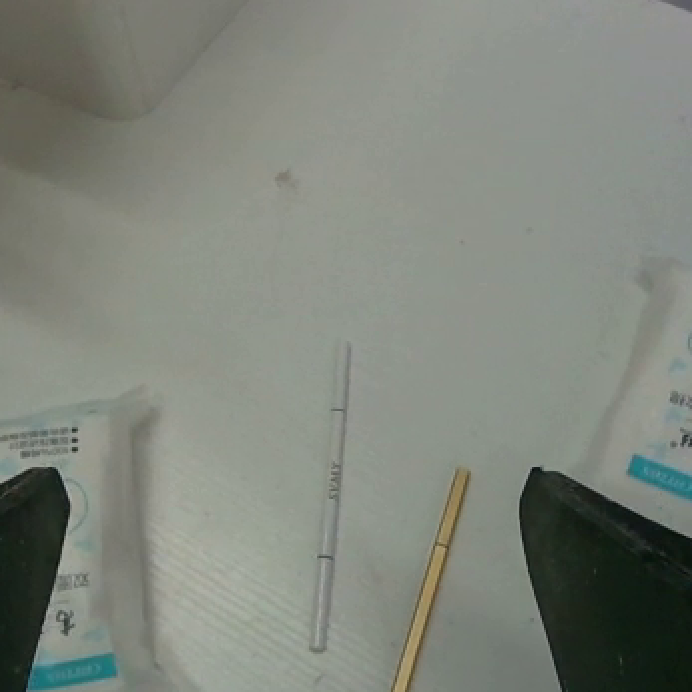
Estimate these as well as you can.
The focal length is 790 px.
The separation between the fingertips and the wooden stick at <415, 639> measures 0.219 metres.
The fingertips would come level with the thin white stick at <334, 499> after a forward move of 0.117 metres.
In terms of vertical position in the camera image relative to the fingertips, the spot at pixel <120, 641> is further down.
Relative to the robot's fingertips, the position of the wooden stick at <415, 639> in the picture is lower.
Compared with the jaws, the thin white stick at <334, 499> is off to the right.
